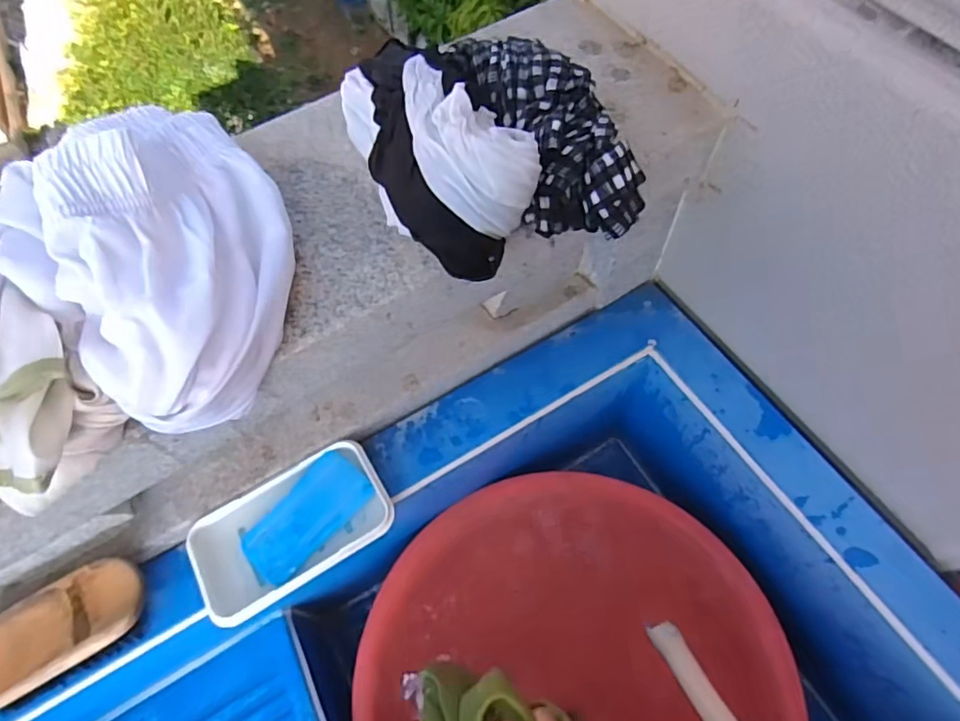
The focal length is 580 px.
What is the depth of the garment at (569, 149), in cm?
35.4
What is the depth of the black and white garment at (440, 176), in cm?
34.6
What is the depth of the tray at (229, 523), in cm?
45.4
